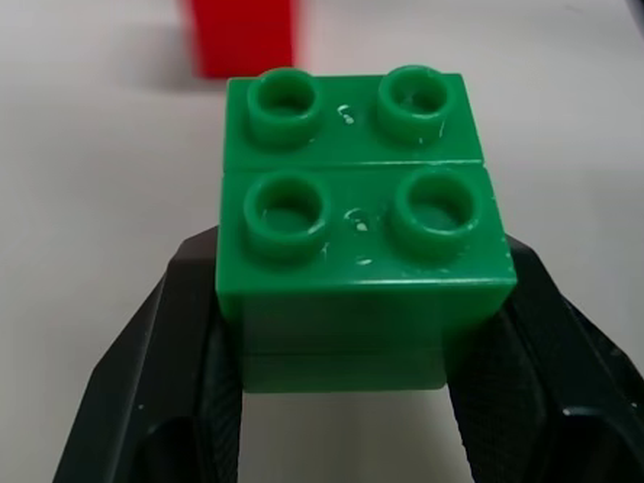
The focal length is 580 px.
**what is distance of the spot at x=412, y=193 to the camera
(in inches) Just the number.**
2.7

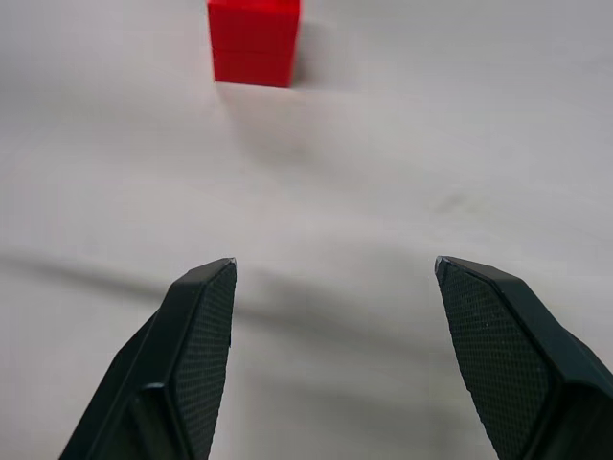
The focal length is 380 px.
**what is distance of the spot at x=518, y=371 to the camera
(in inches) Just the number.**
2.6

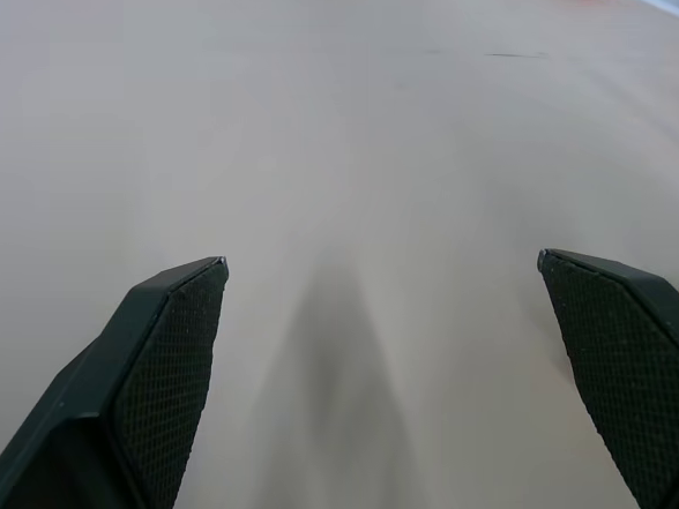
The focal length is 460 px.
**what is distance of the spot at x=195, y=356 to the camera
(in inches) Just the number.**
3.2

